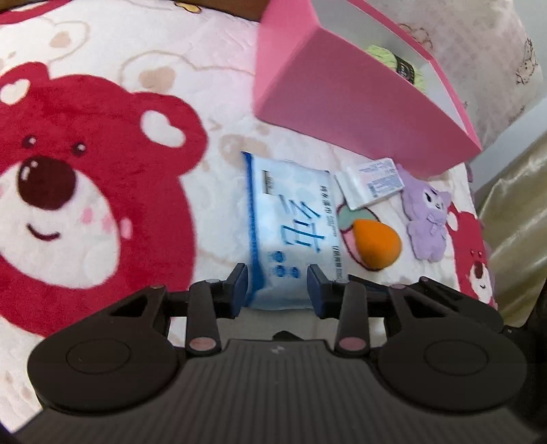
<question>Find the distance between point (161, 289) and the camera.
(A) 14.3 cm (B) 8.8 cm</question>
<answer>B</answer>
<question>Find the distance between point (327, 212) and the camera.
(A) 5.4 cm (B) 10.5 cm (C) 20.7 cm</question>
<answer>C</answer>
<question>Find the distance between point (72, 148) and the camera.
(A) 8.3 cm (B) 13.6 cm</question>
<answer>B</answer>
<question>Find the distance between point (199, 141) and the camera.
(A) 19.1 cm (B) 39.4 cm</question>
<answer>A</answer>
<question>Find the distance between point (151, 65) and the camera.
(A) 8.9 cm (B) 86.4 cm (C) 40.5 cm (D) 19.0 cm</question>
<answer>D</answer>
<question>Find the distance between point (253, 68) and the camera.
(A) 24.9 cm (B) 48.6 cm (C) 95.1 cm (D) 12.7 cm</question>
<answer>A</answer>
